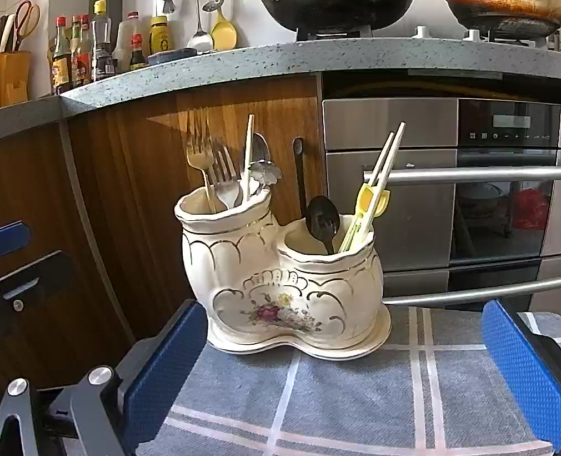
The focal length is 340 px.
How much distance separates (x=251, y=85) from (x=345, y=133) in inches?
6.04

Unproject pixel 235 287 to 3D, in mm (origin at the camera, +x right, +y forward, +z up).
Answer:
(-37, 271, -47)

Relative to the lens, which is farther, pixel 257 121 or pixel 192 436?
pixel 257 121

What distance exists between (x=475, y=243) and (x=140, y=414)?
1.875ft

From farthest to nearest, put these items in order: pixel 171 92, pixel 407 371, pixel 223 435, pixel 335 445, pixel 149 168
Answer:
pixel 149 168
pixel 171 92
pixel 407 371
pixel 223 435
pixel 335 445

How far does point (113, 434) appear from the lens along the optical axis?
56 millimetres

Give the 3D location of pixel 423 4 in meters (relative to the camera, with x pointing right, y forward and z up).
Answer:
(0.404, 0.801, 0.674)

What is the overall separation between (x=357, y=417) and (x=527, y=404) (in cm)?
20.6

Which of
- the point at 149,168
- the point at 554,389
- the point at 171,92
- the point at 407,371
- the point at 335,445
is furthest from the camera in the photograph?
the point at 149,168

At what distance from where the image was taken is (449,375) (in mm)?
254

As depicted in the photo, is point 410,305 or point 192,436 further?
point 410,305

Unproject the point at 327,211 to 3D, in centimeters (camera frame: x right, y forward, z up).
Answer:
(4.1, 30.1, 1.5)

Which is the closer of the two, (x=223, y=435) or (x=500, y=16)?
(x=223, y=435)

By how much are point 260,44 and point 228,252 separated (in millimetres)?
879

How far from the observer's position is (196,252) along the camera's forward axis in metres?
0.271

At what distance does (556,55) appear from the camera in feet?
1.084

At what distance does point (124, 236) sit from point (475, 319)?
590 mm

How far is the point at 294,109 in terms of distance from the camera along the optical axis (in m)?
0.467

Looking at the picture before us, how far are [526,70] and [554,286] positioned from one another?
1.269 feet

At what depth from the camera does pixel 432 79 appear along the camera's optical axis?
1.593ft

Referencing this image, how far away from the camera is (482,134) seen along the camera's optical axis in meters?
0.434

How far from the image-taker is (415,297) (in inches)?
20.36

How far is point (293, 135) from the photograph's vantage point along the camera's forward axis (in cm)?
48.4
